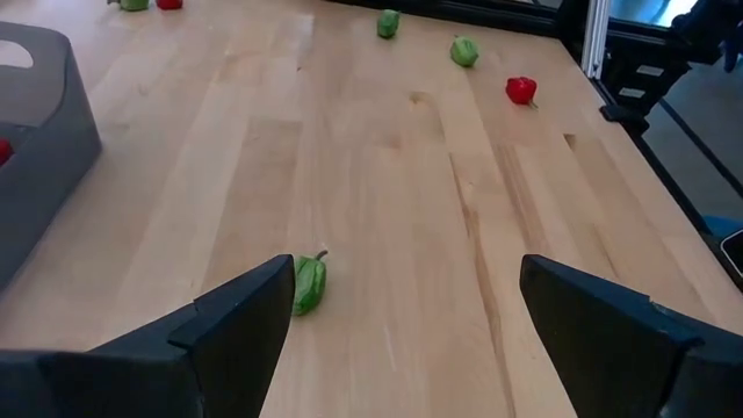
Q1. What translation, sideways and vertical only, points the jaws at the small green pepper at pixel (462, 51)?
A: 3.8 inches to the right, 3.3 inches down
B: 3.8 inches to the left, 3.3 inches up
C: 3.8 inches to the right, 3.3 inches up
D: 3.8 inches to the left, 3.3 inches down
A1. C

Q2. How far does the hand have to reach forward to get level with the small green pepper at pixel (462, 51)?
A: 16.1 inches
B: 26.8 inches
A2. A

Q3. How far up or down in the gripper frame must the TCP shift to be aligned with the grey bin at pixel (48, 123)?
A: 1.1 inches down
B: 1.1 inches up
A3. B

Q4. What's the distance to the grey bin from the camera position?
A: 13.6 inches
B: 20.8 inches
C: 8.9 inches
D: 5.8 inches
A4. C

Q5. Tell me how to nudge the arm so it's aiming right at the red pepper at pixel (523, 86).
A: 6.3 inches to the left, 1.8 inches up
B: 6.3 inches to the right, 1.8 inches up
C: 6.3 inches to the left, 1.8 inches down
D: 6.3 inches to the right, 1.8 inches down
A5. B

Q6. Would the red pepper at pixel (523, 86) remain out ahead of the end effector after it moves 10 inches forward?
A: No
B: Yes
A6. B

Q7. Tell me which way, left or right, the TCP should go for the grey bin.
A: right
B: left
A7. B

